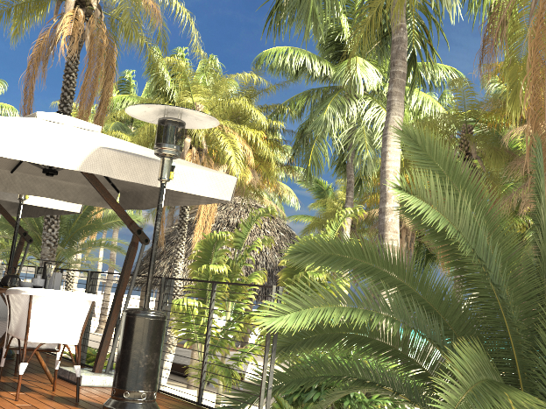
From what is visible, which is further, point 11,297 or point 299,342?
point 299,342

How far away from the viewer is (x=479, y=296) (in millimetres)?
7176

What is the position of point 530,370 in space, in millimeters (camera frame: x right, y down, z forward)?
(2128, 1364, 6511)

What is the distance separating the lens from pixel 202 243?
49.7 feet

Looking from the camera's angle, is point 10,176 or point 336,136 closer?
point 10,176

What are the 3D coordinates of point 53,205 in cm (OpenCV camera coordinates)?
(-257, 1, 909)

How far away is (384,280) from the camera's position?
22.8 ft

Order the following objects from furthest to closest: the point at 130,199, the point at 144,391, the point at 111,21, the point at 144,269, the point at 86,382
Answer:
the point at 144,269 → the point at 111,21 → the point at 130,199 → the point at 86,382 → the point at 144,391

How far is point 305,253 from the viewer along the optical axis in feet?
23.7

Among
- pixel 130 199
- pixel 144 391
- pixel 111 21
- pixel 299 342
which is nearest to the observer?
pixel 144 391

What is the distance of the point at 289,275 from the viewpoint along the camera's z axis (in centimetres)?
1378

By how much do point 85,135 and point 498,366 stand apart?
13.0 feet

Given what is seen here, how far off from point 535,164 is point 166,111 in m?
3.64

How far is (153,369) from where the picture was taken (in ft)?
17.7

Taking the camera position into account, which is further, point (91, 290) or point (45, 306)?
point (91, 290)

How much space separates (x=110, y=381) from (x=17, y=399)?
53.4 inches

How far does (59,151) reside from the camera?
5.68 m

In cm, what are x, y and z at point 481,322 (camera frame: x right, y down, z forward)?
(180, 102, 677)

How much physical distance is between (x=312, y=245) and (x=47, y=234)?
46.7ft

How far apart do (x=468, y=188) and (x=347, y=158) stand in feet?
81.9

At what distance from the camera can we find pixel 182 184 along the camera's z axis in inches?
246

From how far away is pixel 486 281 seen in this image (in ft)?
21.6

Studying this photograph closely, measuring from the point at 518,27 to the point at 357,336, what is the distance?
6.39 m
